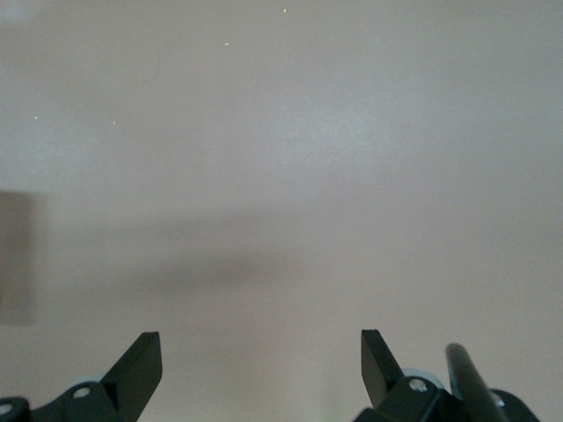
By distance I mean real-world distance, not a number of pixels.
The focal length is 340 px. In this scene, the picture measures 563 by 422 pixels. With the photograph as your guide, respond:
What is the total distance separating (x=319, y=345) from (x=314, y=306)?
0.267 feet

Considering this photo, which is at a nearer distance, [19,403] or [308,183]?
[19,403]

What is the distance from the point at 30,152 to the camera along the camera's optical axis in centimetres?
60.4

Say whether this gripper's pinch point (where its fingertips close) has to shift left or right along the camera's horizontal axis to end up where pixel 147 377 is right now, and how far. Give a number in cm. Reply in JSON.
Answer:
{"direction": "left", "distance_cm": 4.4}

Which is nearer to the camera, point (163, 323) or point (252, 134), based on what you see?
point (252, 134)

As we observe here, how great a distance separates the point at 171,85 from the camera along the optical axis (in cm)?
59.1

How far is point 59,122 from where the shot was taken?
598mm

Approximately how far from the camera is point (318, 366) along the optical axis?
2.170ft

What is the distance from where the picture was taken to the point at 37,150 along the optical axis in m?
0.604

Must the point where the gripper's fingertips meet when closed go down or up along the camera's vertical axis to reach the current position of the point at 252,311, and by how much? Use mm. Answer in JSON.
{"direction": "down", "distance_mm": 129}

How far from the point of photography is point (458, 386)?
11.4cm

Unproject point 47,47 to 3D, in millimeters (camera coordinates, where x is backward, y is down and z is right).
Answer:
(-582, -285, -408)

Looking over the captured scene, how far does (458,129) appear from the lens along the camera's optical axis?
604mm

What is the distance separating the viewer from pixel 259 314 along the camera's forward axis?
64.6cm

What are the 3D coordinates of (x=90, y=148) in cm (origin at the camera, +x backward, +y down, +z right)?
(-60.4, -11.5, -34.6)

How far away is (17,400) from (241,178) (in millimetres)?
525

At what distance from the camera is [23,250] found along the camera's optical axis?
2.057ft

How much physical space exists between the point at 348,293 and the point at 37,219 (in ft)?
1.945

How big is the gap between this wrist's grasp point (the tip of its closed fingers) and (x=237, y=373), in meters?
0.565

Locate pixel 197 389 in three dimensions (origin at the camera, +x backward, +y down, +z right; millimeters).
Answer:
(-665, 350, -170)

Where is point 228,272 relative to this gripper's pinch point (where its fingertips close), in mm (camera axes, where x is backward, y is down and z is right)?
(-472, 53, -93)

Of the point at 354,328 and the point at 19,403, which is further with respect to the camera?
the point at 354,328

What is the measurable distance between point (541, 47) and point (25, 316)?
1060 mm

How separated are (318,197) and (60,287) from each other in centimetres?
51.4

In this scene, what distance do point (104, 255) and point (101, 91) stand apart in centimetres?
29.5
